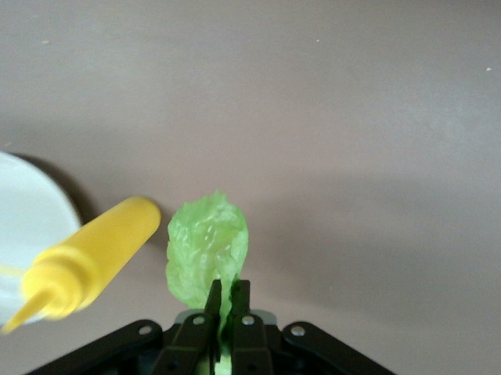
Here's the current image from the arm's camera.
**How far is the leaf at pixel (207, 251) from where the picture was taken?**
approx. 16.3 cm

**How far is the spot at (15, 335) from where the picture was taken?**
approx. 37.0 cm

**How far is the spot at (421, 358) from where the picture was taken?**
approx. 35.9 cm

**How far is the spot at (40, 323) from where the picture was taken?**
approx. 36.5 cm

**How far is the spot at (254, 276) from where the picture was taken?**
approx. 33.9 cm

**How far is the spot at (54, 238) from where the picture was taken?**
approx. 32.9 cm

